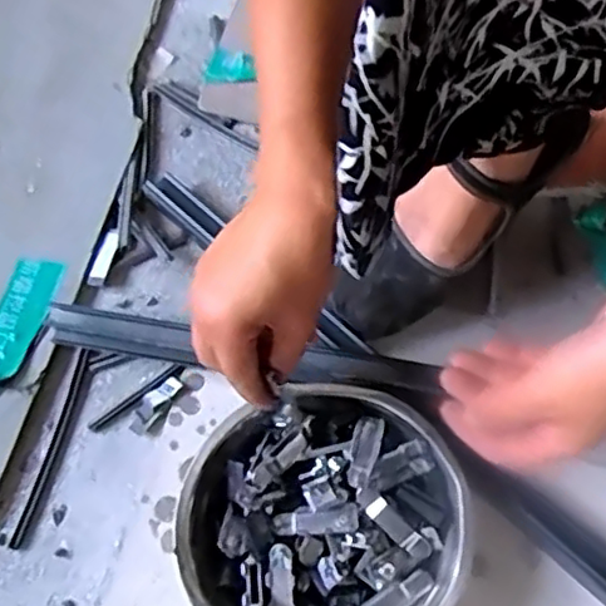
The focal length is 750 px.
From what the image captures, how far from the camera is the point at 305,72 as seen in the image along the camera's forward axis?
15.08 inches

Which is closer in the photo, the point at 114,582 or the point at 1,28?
the point at 114,582

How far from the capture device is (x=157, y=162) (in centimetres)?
63.7

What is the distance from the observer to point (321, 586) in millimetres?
461

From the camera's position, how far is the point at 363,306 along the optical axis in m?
0.550

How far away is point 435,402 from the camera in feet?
1.655

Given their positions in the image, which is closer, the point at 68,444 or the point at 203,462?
the point at 203,462

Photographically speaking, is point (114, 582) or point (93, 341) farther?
point (93, 341)

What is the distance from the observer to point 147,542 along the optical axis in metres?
0.524

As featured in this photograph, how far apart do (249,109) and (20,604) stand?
16.84 inches

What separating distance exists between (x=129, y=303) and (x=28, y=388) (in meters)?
0.100

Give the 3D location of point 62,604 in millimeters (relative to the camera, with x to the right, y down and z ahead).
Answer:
(-166, 208, 513)

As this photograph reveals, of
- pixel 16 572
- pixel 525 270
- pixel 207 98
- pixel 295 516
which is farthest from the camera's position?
pixel 207 98

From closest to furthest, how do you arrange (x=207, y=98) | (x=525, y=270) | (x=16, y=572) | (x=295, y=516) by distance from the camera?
(x=295, y=516), (x=16, y=572), (x=525, y=270), (x=207, y=98)

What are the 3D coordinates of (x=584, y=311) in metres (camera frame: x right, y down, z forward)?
(0.217, 0.007, 0.569)

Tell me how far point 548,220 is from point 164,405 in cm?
33.6

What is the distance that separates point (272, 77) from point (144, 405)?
277mm

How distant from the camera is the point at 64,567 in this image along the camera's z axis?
0.523 meters

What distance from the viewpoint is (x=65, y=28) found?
2.262 ft

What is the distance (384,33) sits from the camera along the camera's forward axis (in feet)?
0.899

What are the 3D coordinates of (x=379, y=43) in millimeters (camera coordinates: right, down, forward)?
(28, -95, 278)

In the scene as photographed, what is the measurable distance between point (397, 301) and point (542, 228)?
144 mm

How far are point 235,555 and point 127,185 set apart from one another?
0.314 meters
